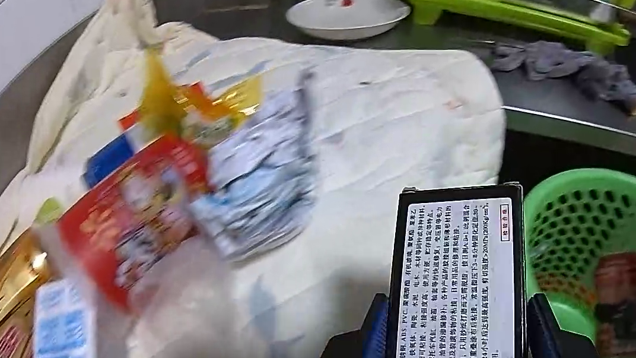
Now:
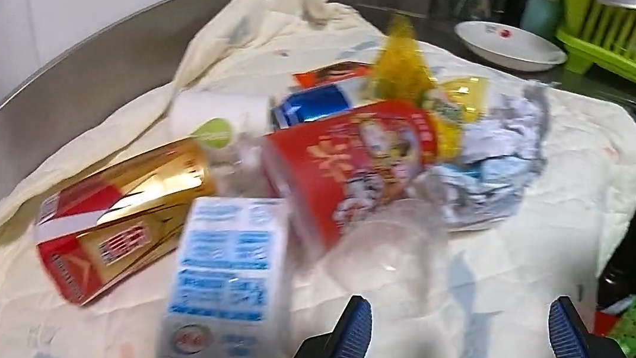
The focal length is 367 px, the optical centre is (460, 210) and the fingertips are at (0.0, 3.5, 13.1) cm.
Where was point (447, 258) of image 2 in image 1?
[244, 287]
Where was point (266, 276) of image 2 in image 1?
[85, 352]
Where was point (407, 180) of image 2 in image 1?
[183, 219]
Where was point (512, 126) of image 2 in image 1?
[253, 135]
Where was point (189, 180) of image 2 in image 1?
[29, 274]
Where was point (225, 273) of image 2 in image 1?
[62, 356]
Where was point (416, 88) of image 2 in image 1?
[175, 119]
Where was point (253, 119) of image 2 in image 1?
[74, 190]
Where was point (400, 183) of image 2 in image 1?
[174, 227]
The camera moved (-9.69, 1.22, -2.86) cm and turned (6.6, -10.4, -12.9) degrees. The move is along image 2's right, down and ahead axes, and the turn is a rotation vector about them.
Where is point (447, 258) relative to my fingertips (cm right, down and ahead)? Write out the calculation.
Same point in image 1: (244, 287)
Lens distortion: too large to triangulate
Estimated depth ~ 24.5 cm
Right of the camera = (x - centre x) * depth / focal length = (447 - 460) * 24.5 / 367 = -0.9 cm
Down from the camera = (y - centre y) * depth / focal length = (258 - 210) * 24.5 / 367 = 3.2 cm
Offset = (right, down, depth) - fingertips = (-0.9, 3.2, 24.5) - (0.0, 3.5, 13.1) = (-0.9, -0.3, 11.4) cm
Between the fingers? no
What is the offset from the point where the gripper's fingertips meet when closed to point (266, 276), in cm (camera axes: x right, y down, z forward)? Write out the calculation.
Same point in image 1: (85, 352)
Lens distortion: too large to triangulate
Estimated depth ~ 15.8 cm
Right of the camera ~ -9.5 cm
Down from the camera ~ 3.2 cm
Offset = (right, down, depth) - fingertips = (-9.5, 3.2, 15.8) - (0.0, 3.5, 13.1) = (-9.5, -0.3, 2.7) cm
Between the fingers? no
